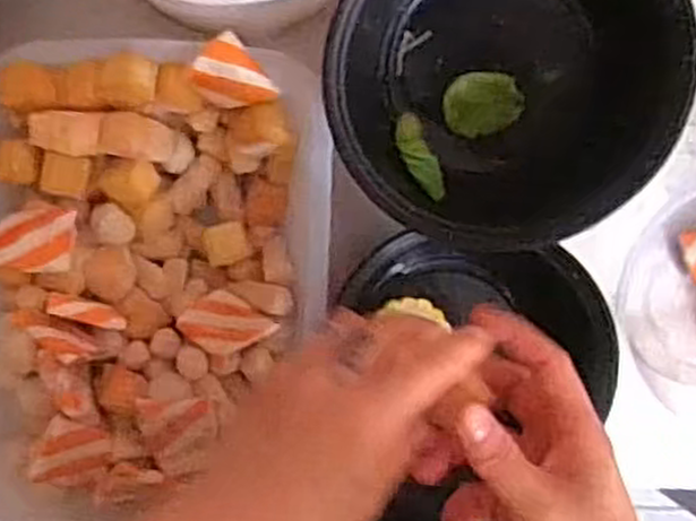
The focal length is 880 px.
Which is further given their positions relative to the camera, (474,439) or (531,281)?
(531,281)

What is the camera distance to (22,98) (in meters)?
0.494

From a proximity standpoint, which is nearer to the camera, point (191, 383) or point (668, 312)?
point (191, 383)

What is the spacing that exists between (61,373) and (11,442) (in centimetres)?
7.6

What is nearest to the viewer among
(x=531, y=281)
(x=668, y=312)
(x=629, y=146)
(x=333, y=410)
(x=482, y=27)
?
(x=333, y=410)

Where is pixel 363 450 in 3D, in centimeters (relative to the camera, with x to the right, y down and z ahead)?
(0.6, 8.0, 37.4)

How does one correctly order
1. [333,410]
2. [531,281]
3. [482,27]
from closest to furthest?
[333,410]
[482,27]
[531,281]

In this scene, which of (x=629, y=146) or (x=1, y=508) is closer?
(x=629, y=146)

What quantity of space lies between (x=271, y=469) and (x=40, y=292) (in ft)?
0.709

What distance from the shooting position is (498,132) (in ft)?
1.616

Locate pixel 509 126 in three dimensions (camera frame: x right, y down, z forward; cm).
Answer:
(8.8, -7.4, 49.1)

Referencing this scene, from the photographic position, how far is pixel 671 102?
423mm

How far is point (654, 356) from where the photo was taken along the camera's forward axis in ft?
2.000

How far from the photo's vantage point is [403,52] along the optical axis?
1.628 feet

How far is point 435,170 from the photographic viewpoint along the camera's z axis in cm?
46.8

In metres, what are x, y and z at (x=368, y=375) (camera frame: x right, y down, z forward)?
(0.008, 0.049, 0.379)

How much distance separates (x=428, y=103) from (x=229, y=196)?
14.9 cm

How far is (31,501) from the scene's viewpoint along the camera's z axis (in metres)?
0.518

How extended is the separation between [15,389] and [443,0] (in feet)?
1.100

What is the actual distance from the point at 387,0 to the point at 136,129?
6.31 inches

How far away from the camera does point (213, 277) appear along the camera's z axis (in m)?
0.557

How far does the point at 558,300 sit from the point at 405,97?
6.06 inches

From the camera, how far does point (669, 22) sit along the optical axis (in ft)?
1.358
